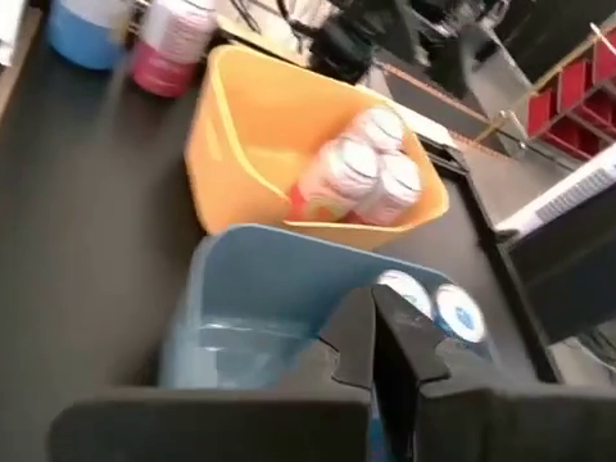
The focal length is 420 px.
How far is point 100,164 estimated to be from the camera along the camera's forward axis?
401 millimetres

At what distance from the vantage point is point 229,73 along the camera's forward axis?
1.372 feet

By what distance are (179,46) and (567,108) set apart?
158.00 inches

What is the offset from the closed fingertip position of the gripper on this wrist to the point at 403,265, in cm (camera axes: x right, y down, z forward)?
(6.9, 1.1, 25.3)

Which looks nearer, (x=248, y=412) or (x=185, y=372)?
(x=248, y=412)

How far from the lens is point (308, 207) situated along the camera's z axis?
43.9 centimetres

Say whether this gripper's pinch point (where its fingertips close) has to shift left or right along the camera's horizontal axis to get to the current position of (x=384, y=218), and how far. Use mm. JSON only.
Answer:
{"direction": "right", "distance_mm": 71}

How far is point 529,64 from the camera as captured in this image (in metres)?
4.35

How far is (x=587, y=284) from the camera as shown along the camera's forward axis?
1.44m

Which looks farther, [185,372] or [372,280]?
[372,280]

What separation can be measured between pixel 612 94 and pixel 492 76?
1.49 m

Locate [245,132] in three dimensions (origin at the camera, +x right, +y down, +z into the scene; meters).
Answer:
(-0.073, -0.116, 0.497)

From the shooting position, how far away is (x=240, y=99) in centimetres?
45.6

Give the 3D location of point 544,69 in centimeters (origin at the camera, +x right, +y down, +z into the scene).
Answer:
(242.4, -164.8, 414.9)

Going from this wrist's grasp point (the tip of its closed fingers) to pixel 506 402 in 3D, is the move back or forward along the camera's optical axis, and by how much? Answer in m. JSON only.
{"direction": "back", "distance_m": 0.070}

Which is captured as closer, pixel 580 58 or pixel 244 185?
pixel 244 185

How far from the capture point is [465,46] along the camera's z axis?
36.5cm

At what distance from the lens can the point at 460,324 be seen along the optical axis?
33.5cm

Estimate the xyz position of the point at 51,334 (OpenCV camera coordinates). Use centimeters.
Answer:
(-18.2, 7.4, 30.2)

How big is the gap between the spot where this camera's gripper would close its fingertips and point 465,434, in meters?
0.06

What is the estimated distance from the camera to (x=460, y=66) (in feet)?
1.19

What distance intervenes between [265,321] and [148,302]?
10.1 cm

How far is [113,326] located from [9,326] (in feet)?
0.21

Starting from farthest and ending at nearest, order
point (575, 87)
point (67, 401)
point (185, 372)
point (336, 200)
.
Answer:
point (575, 87)
point (336, 200)
point (67, 401)
point (185, 372)

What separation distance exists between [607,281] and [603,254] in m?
0.15

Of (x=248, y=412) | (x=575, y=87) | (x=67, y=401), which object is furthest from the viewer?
(x=575, y=87)

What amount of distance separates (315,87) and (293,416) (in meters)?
0.48
